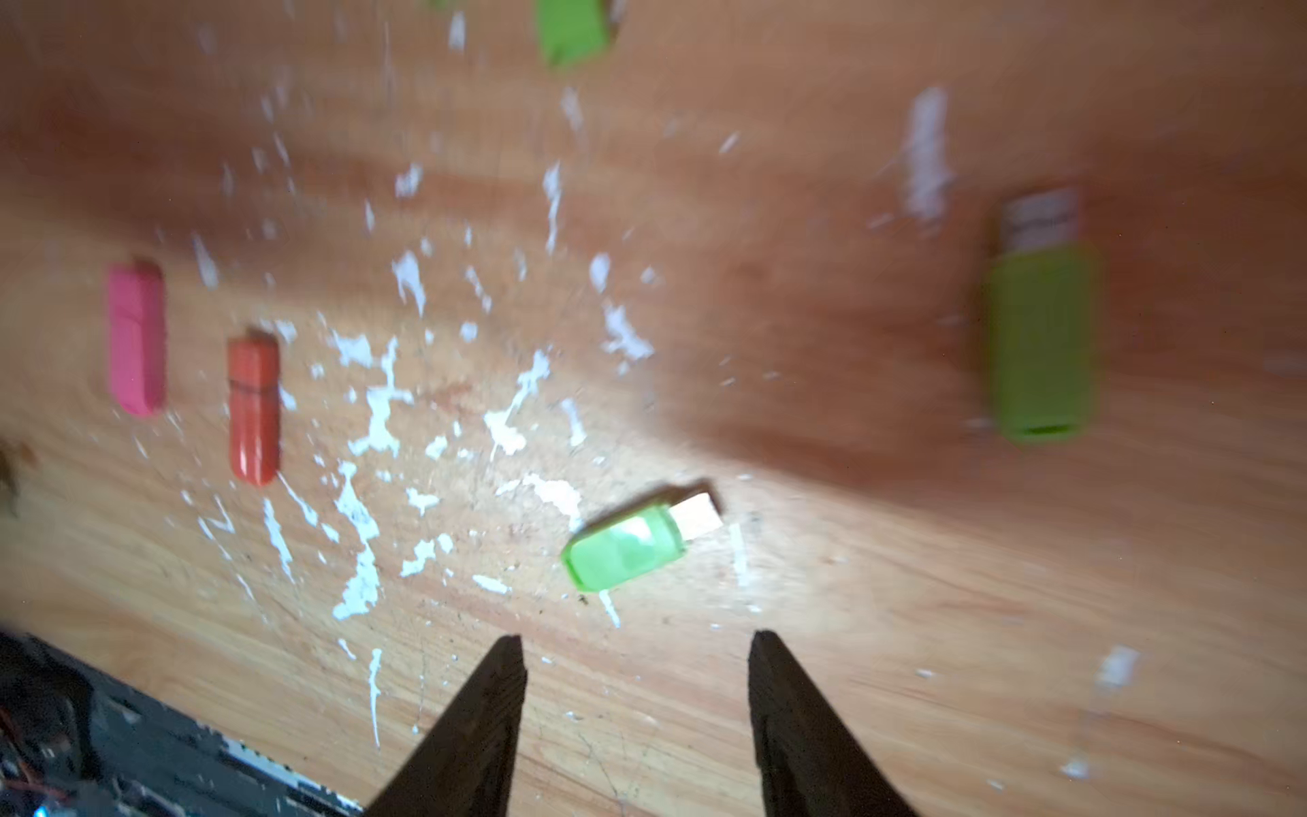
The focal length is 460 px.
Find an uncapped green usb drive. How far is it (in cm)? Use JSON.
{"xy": [626, 548], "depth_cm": 15.4}
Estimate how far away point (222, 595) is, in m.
0.220
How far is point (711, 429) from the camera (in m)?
0.146
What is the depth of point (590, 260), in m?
0.145
